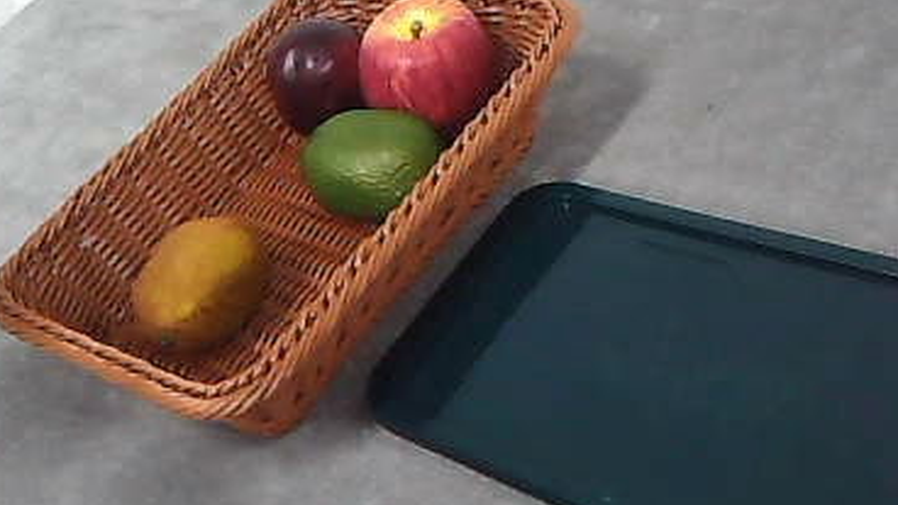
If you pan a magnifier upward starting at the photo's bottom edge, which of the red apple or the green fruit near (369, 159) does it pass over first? the green fruit
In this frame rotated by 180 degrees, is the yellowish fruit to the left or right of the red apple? right
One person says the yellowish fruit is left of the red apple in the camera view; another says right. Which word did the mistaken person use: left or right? right
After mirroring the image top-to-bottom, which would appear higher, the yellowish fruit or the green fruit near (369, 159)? the yellowish fruit
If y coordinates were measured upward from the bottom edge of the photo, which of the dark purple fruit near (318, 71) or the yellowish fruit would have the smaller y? the yellowish fruit
